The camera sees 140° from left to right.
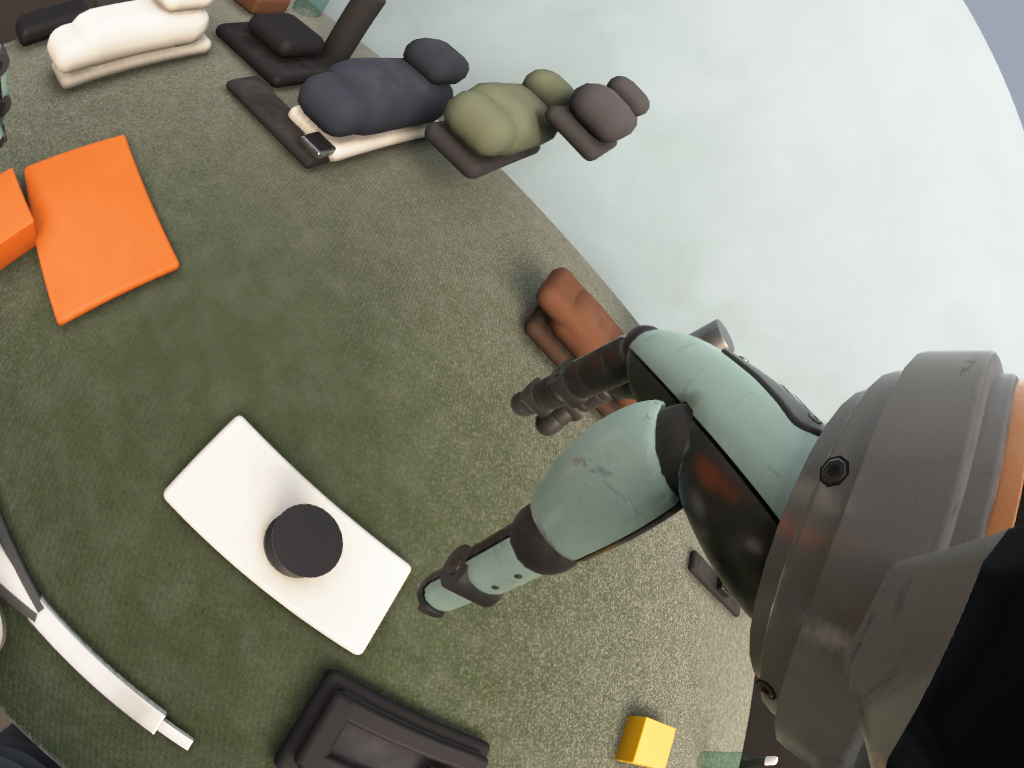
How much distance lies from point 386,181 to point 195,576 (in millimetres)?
731

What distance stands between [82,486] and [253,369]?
249 millimetres

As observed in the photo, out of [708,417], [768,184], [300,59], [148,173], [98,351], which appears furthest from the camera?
[768,184]

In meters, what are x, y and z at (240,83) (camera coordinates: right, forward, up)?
(-0.521, 0.537, 0.577)

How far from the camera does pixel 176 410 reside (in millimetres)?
352

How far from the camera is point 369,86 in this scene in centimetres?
57.2

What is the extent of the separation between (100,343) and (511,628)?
634mm

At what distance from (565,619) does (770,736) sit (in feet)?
6.944

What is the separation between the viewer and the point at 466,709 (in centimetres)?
41.6

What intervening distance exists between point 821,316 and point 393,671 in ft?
5.697

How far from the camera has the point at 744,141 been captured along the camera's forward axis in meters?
1.081

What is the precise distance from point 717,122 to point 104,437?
1.637 meters

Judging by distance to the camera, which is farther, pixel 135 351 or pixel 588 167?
pixel 588 167

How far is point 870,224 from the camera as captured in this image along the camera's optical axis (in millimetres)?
1028

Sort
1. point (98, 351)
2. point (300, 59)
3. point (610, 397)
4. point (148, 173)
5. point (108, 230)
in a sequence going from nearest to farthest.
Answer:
1. point (610, 397)
2. point (98, 351)
3. point (108, 230)
4. point (148, 173)
5. point (300, 59)

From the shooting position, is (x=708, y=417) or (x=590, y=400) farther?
(x=590, y=400)

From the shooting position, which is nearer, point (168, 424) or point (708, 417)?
point (708, 417)

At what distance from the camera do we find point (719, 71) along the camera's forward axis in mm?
967

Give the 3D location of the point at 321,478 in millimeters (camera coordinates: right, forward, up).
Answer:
(-220, 442, -109)

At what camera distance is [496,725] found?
1.400 feet

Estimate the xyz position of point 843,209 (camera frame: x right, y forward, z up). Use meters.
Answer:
(1.158, 1.052, 0.610)

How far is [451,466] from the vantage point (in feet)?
1.880

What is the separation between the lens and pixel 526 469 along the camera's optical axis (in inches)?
26.19
